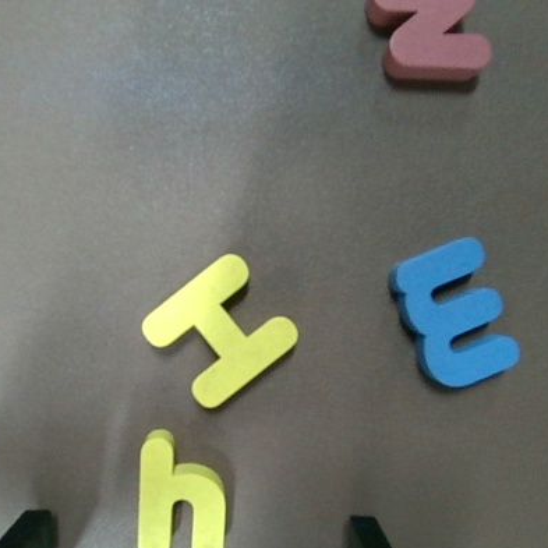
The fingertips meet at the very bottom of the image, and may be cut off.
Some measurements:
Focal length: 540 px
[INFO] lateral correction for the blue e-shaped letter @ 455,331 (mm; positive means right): +68
